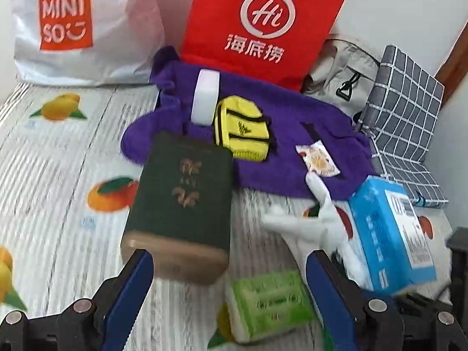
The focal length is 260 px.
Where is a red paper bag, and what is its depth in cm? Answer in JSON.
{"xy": [263, 7], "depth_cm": 32.0}
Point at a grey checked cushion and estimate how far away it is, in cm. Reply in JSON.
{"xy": [402, 113], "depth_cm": 42.3}
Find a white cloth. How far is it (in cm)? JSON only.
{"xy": [36, 196], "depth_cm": 21.3}
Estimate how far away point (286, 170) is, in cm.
29.8
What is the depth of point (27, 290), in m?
0.159
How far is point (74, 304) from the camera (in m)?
0.070
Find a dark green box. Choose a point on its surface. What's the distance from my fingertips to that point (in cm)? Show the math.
Where the fingertips would meet: pixel (229, 254), depth ≈ 13.1 cm
Dark green box: pixel (179, 205), depth ≈ 19.3 cm
Forward = object depth - fingertip depth = 19.3 - 13.1 = 6.2 cm
Right of the fingertips ≈ -3.8 cm
Down from the fingertips ≈ -2.1 cm
Distance = √(forward² + right² + down²) = √(6.2² + (-3.8)² + (-2.1)²) = 7.6 cm
